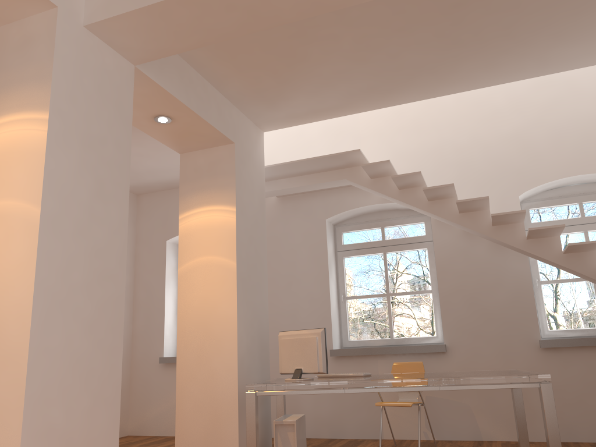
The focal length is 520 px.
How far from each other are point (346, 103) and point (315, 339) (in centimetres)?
237

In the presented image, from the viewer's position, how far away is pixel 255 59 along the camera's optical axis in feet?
14.3

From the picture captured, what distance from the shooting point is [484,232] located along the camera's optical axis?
524 cm

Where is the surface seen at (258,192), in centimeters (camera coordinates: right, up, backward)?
(-42, 32, -544)

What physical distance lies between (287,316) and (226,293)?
1.93m

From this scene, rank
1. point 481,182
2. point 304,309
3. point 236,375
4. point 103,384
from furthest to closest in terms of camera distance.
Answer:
point 304,309 > point 481,182 > point 236,375 > point 103,384

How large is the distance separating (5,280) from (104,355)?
0.70 m

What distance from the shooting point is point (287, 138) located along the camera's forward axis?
7.08 m

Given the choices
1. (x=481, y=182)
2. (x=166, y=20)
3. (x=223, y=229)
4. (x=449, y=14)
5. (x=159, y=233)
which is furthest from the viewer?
(x=159, y=233)

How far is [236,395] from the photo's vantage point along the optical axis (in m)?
4.48

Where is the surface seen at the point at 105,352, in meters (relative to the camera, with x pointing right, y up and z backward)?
(-1.14, -0.76, -3.04)

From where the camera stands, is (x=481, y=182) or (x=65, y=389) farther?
(x=481, y=182)

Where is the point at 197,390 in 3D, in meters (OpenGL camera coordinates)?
(-0.90, -1.50, -4.62)

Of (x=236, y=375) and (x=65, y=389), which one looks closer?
(x=65, y=389)

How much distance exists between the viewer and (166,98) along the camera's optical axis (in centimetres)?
414

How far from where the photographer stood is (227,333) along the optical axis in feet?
15.2

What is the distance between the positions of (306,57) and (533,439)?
4388mm

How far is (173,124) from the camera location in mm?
4610

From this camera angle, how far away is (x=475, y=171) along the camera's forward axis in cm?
607

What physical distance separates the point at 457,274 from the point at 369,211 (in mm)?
1417

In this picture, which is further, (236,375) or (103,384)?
(236,375)

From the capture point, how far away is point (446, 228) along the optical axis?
19.8 feet

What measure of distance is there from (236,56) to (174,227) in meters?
3.66
